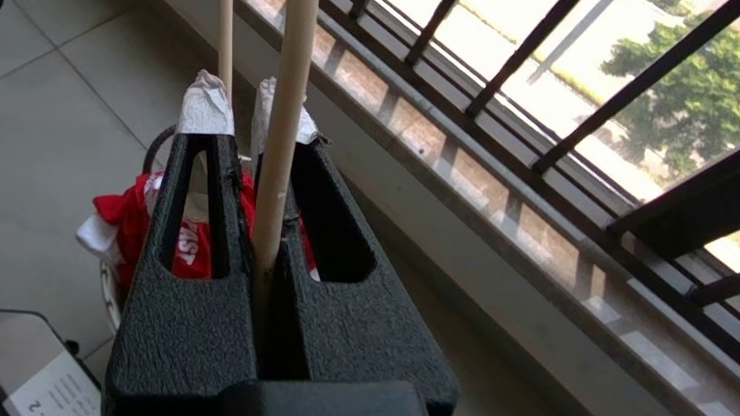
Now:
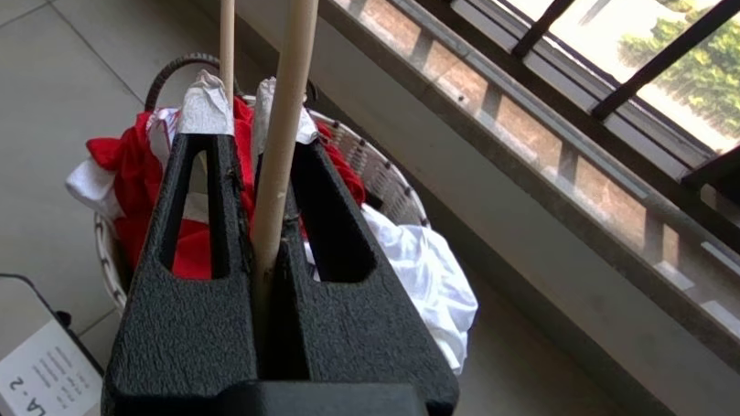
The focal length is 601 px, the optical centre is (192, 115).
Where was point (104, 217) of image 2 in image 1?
[108, 264]
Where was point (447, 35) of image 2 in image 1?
[411, 92]
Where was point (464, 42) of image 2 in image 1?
[425, 100]
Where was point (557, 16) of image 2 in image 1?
[501, 84]
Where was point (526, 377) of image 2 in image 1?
[483, 395]
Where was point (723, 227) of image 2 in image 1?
[640, 269]
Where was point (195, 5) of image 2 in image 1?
[191, 51]
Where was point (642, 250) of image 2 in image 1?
[573, 288]
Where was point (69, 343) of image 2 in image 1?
[79, 371]
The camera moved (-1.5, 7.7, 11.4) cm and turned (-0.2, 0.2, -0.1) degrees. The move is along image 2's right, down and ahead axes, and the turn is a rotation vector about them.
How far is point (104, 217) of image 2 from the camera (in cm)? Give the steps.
Match in image 1: (108, 264)
Lens distortion: small
Without the rotation = (108, 264) rotated by (0.2, -0.2, 0.1) degrees = (106, 262)
Disparity in y = 262 - 217 = 45 px
Pixels from centre = 262 - 115 = 147 px
Depth = (focal length * move down - pixels from centre * move ahead) / disparity = (601 * 7.7 - 147 * 11.4) / 45 = (4627.7 - 1675.8) / 45 = 2951.9 / 45 = 65.6 cm
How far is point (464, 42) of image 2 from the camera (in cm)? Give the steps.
Match in image 1: (425, 100)
Lens distortion: small
Without the rotation = (425, 100) rotated by (0.2, -0.2, 0.1) degrees = (423, 98)
Disparity in y = 98 - 42 = 56 px
Pixels from centre = 98 - 115 = -17 px
Depth = (focal length * move down - pixels from centre * move ahead) / disparity = (601 * 7.7 - (-17) * 11.4) / 56 = (4627.7 - (-193.8)) / 56 = 4821.5 / 56 = 86.1 cm
